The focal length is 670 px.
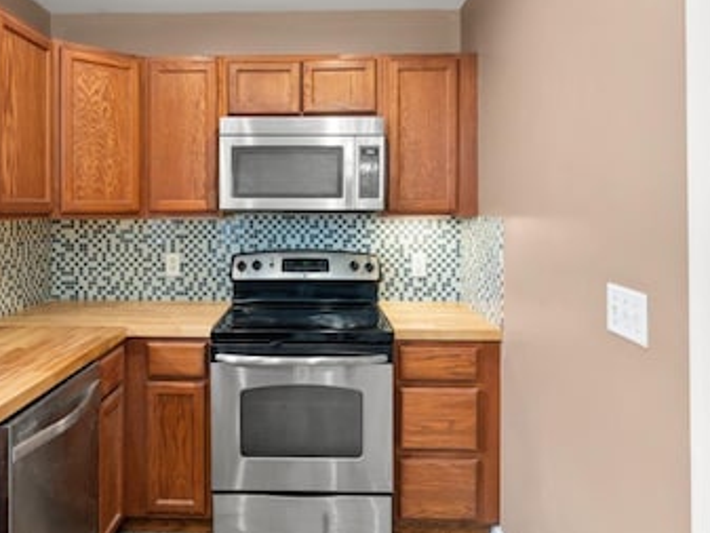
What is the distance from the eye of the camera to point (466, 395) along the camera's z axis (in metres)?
2.90

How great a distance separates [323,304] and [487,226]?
34.3 inches

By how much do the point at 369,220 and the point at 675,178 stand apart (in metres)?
2.06

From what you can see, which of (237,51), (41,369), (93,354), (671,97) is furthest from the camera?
(237,51)

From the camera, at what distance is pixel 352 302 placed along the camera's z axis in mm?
3371

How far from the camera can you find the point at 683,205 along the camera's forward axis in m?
1.45

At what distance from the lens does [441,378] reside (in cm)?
289

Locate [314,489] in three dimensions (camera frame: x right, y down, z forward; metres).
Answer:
(-0.18, 0.90, 2.78)

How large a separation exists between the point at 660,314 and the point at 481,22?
1.87 meters

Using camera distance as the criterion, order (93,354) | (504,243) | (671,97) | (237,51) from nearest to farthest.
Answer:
(671,97) < (93,354) < (504,243) < (237,51)

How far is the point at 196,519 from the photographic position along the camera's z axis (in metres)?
2.85

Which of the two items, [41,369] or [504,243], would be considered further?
[504,243]

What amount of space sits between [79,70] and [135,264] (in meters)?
1.05

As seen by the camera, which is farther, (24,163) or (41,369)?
(24,163)

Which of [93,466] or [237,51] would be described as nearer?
[93,466]

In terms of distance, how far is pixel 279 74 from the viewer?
310cm

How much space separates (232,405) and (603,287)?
1534mm

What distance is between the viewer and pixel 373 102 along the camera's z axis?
124 inches

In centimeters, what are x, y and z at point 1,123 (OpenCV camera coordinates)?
(-123, -50, 215)

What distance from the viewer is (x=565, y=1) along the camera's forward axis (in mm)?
2014

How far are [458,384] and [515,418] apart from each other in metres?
0.28

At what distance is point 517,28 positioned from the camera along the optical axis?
97.8 inches

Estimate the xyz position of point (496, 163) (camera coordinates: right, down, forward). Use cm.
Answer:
(57, -43, 287)
